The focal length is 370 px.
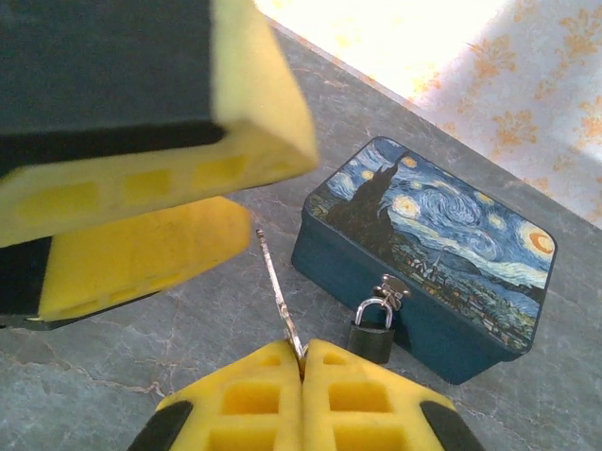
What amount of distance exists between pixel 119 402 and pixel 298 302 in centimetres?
13.8

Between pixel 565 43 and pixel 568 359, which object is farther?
pixel 565 43

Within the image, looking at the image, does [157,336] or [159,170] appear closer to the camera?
[159,170]

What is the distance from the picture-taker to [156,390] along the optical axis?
0.238 m

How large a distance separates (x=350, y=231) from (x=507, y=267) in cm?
11.6

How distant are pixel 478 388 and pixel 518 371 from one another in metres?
0.043

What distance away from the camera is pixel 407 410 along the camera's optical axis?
0.202 feet

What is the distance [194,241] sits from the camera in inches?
4.52

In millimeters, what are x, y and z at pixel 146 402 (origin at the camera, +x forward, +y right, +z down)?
(233, -97, 111)

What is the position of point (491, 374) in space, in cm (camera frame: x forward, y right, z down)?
(29.0, 15.1, 11.8)

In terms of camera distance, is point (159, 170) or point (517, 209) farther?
point (517, 209)

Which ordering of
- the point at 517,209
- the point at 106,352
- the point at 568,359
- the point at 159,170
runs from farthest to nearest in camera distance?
the point at 517,209, the point at 568,359, the point at 106,352, the point at 159,170

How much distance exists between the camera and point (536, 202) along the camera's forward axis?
0.444m

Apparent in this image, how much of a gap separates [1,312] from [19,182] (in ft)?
0.217

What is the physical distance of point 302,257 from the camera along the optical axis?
30.1 cm

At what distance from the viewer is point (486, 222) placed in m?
0.287

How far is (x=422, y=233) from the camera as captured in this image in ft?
0.874

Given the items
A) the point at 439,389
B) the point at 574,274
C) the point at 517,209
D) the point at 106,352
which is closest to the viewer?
the point at 106,352

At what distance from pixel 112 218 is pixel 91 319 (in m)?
0.238

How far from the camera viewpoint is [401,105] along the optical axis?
20.69 inches

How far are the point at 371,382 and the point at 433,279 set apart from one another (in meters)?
0.186

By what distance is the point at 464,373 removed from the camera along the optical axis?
26.1cm

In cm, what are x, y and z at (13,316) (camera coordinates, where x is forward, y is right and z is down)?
(9.0, -7.0, 2.2)
